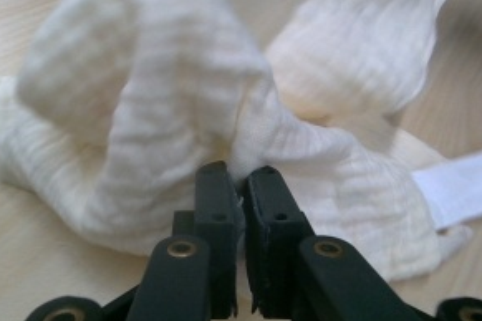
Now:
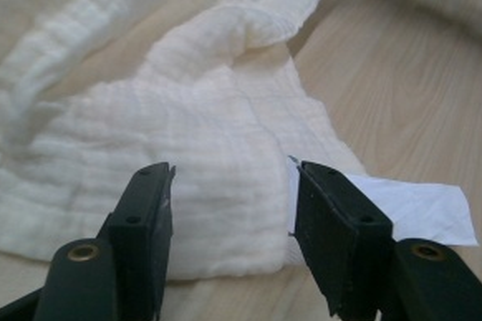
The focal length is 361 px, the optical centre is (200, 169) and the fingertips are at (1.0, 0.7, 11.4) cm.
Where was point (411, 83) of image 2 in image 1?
out of view
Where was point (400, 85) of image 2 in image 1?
[474, 105]
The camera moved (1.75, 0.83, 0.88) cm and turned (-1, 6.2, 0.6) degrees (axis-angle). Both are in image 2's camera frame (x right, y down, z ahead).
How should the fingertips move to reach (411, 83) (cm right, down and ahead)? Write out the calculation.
Same point in image 1: out of view, so can't triangulate
Estimated depth ≈ 24.7 cm
Right of the camera ≈ 14.6 cm
Down from the camera ≈ -5.9 cm
From the fingertips = (right, down, depth) - fingertips = (14.6, -5.9, 24.7) - (1.0, 0.7, 11.4) = (13.6, -6.6, 13.3) cm
Would closing now pinch that exact spot? no
